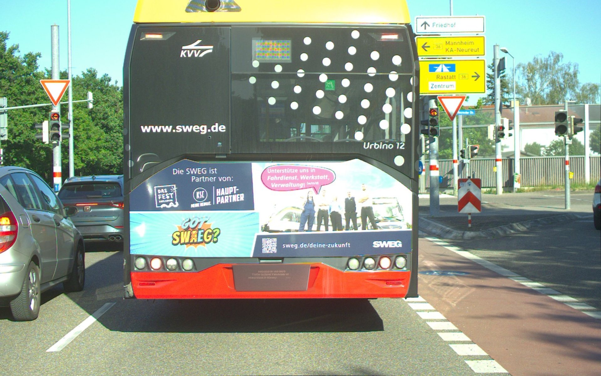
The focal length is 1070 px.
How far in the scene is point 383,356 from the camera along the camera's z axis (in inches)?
342

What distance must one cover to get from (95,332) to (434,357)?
3.25m

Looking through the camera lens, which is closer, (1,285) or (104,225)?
(1,285)

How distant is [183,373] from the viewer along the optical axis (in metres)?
8.05

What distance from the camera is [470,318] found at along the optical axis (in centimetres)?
1094

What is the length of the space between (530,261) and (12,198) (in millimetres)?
9695

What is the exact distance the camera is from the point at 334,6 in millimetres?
9059

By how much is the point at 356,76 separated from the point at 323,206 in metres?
1.13

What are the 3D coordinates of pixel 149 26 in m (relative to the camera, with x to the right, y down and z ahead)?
(-1.26, -1.33, 9.10)

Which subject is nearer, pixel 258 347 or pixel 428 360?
pixel 428 360

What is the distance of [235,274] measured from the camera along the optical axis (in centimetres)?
912

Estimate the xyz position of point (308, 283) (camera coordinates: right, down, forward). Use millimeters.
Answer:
(82, 840, 9179)

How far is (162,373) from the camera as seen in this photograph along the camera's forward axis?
26.3 feet

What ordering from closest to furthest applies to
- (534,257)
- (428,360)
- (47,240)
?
(428,360) < (47,240) < (534,257)

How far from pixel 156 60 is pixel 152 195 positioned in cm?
114

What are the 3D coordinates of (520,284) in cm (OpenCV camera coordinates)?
(293, 131, 1417)

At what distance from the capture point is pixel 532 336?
9.83m

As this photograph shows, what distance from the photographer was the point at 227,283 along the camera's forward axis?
9.08 m

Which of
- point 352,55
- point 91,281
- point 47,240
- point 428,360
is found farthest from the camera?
point 91,281

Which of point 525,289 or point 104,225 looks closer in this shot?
point 525,289

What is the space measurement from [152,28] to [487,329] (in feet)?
13.8

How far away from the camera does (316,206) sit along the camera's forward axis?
9.05m

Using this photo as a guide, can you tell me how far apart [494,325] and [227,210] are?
3.10 metres
